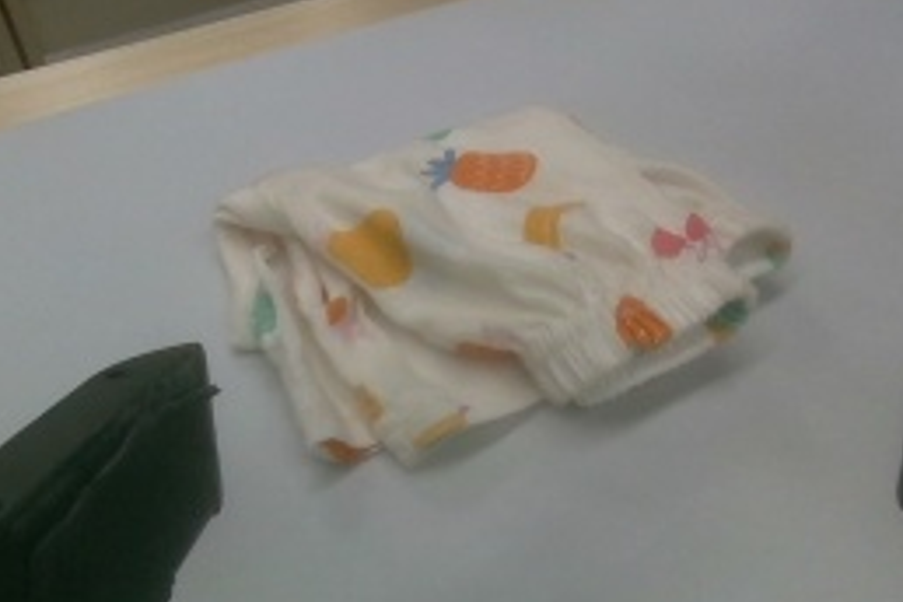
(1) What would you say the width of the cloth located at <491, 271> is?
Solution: 17.1 centimeters
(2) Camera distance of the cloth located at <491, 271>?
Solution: 22.5 centimeters
